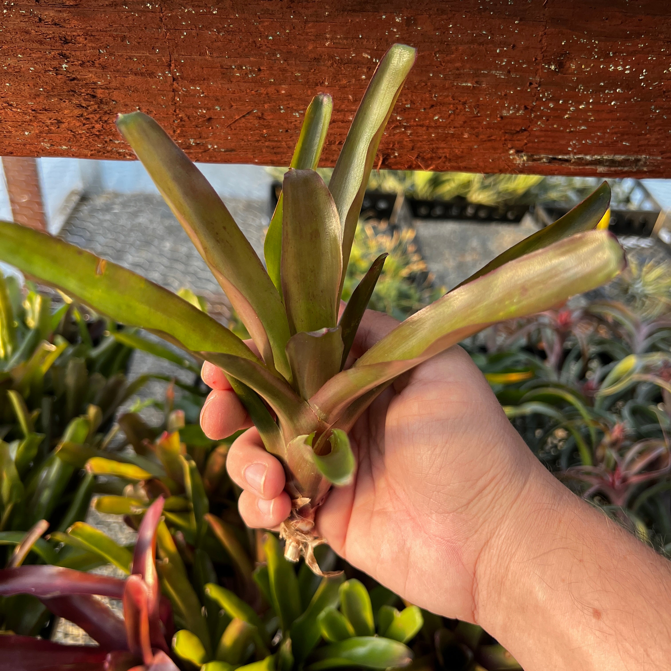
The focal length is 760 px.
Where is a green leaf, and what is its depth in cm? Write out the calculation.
Position in the image: (479, 311)
Opposite edges: (312, 397), (616, 241)
Span in pixels = √((616 − 312)² + (397 − 241)²) = 342 px
Real span ≈ 12.7 cm
Distance = focal length × real span / span in pixels = 760 × 12.7 / 342 = 28.2 cm
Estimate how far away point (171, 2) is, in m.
0.38
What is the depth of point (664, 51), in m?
0.39
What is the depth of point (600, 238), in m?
0.26
